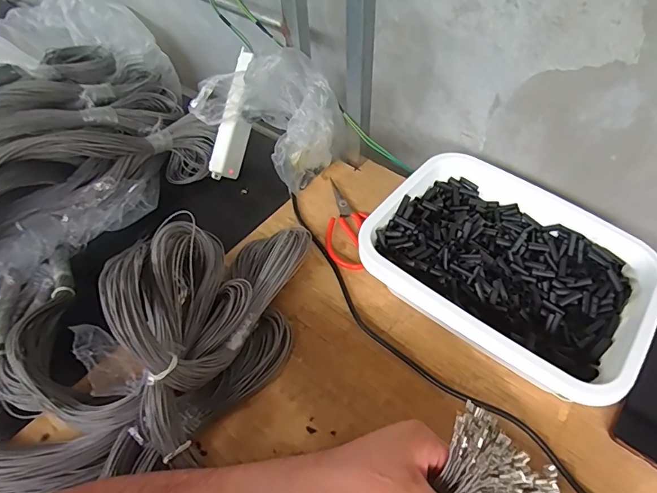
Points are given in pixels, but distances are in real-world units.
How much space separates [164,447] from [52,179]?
17.30 inches

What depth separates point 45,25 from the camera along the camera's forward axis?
806 millimetres

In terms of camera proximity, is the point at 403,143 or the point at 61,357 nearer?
the point at 61,357

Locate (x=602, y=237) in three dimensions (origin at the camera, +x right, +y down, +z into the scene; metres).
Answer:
(0.318, -0.011, 0.480)

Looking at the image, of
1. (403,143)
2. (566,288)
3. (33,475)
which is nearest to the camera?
(33,475)

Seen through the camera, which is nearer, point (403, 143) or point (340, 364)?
point (340, 364)

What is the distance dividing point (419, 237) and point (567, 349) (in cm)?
19.1

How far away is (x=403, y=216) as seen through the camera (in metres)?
0.495

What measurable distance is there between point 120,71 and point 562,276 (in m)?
0.786

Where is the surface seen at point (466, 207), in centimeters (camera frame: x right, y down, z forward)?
(17.4, -4.9, 53.4)

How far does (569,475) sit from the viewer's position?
15.41 inches

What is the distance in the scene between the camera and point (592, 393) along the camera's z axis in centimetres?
36.9

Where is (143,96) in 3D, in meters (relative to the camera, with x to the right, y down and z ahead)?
(-0.300, -0.245, 0.727)

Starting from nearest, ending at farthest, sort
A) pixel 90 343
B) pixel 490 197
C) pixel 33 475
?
pixel 90 343
pixel 33 475
pixel 490 197

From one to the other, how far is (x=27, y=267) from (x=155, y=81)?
0.369m

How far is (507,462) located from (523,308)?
19.4 centimetres

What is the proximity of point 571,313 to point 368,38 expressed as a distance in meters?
0.387

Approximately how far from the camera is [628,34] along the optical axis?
405mm

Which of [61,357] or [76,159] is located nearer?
[61,357]

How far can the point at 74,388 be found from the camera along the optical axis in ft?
1.587

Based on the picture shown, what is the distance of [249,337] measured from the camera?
0.486m

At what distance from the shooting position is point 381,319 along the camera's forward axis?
1.650 feet

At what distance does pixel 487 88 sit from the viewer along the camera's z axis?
0.536 metres
